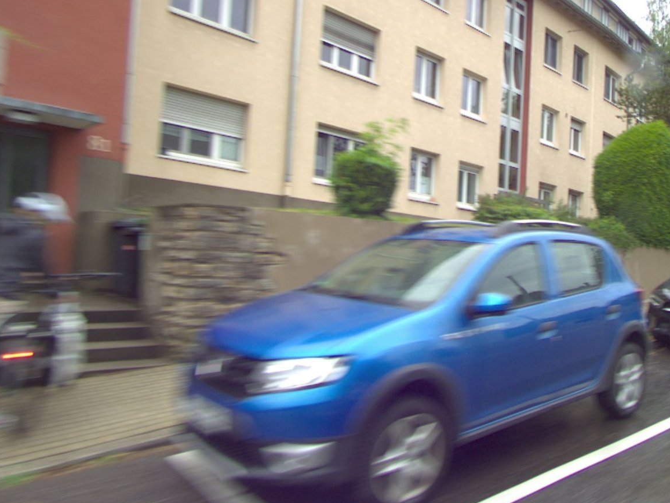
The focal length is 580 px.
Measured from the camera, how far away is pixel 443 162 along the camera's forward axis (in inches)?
655

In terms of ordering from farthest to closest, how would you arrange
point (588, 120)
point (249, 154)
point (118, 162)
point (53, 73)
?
1. point (588, 120)
2. point (249, 154)
3. point (118, 162)
4. point (53, 73)

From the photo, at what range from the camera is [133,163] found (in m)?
11.2

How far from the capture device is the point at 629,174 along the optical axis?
446 inches

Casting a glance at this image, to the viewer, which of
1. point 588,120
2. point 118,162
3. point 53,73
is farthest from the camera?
point 588,120

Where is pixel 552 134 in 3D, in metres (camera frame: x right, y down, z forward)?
(8.27, -4.26, 21.01)

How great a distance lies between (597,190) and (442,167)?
5264 mm

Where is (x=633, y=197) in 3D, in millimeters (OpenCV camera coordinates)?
(6149, -1067, 11236)

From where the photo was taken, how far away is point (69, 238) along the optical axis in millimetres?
9143

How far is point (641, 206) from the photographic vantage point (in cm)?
1118

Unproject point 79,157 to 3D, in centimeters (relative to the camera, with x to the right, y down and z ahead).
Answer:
(-384, -139, 919)

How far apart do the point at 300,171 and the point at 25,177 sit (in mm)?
5879

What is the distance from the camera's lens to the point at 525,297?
415 centimetres

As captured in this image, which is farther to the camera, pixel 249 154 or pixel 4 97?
pixel 249 154

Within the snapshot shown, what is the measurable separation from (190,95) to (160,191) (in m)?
2.06

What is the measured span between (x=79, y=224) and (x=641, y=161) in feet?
34.3

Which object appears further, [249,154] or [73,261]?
[249,154]

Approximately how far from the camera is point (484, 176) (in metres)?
17.9

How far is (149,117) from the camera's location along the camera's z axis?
37.2 feet

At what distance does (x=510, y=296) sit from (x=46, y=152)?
299 inches

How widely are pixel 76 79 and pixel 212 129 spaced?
3557 millimetres

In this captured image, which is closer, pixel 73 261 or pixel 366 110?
pixel 73 261

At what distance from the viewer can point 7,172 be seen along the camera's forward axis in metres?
8.81
